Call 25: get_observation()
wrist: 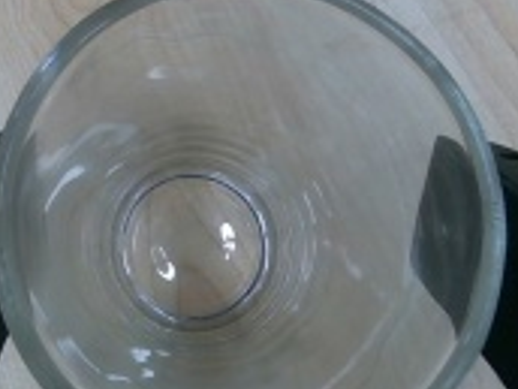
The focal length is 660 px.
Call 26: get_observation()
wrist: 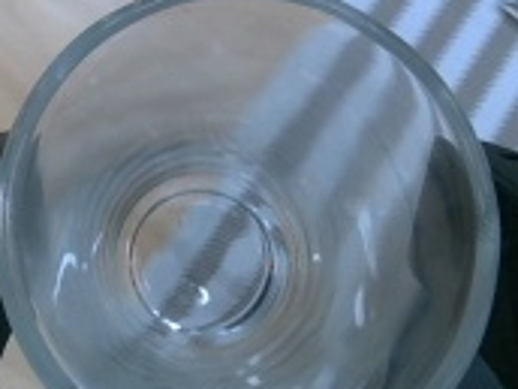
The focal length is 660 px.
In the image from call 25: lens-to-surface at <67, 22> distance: 19 cm.
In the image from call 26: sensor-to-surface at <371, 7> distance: 27 cm.
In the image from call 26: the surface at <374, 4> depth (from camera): 27 cm.
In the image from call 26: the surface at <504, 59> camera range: 28 cm.
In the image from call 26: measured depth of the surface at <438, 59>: 27 cm.
